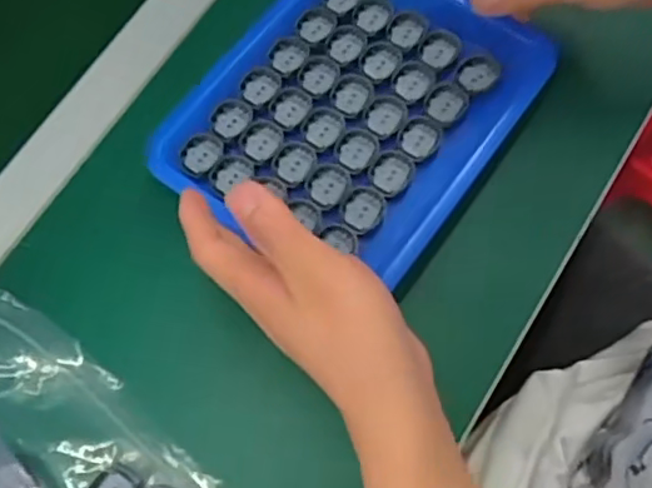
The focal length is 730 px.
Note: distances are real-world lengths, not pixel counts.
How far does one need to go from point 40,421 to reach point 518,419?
1.038 ft

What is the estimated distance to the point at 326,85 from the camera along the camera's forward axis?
0.46 meters

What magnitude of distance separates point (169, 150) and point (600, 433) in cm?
32.1

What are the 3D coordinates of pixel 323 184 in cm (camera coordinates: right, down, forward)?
(-0.2, -3.6, 43.9)

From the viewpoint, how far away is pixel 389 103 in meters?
0.45

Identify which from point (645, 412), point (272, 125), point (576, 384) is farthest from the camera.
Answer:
point (576, 384)

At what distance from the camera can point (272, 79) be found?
1.518 ft

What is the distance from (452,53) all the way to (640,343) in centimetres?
24.6

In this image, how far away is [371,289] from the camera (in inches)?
12.38

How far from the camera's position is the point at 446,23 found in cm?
47.4

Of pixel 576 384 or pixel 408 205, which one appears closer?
pixel 408 205

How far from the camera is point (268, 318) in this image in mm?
329

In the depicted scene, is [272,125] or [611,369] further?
[611,369]

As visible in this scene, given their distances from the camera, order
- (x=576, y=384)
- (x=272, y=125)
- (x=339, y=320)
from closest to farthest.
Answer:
1. (x=339, y=320)
2. (x=272, y=125)
3. (x=576, y=384)

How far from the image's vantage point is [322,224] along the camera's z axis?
0.43 meters

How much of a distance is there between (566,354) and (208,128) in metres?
0.31

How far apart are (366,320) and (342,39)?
0.23m

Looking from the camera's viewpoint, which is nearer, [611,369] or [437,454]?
[437,454]

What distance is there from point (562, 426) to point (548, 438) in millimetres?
16

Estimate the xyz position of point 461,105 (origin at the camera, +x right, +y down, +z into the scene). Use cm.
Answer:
(8.5, -8.7, 45.2)

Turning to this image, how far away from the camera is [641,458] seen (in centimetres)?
38.0

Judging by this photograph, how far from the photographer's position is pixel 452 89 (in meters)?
0.46

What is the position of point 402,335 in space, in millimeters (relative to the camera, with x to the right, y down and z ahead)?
(33, 40, 318)
